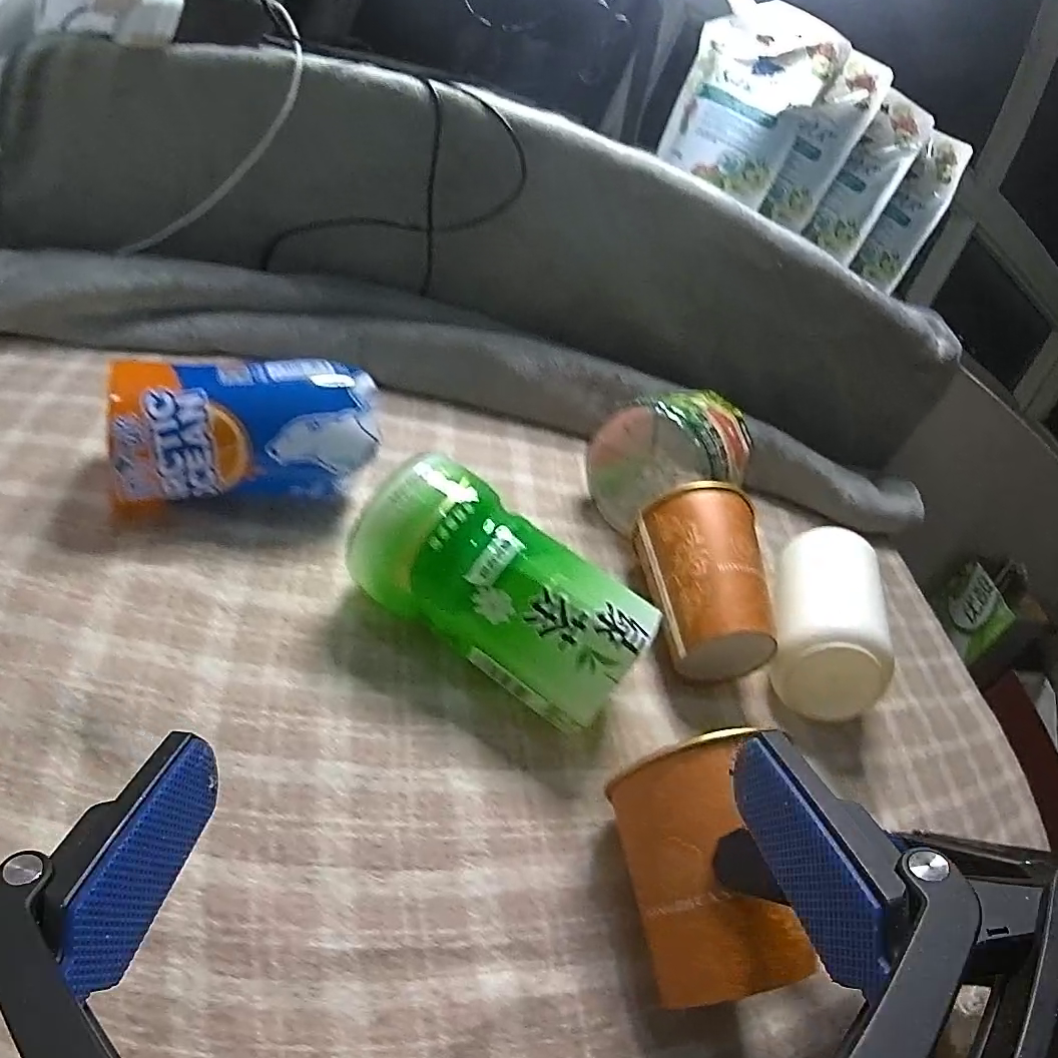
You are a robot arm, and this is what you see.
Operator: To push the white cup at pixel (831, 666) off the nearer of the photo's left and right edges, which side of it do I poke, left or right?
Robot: left
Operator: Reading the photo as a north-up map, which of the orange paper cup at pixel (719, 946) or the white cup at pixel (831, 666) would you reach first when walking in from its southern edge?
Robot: the orange paper cup
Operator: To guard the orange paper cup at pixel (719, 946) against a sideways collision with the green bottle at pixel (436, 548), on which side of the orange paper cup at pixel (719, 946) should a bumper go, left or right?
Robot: left
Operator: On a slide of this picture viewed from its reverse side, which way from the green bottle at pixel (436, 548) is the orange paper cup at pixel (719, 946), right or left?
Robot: left
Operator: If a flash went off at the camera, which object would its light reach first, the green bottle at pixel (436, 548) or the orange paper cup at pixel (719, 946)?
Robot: the orange paper cup
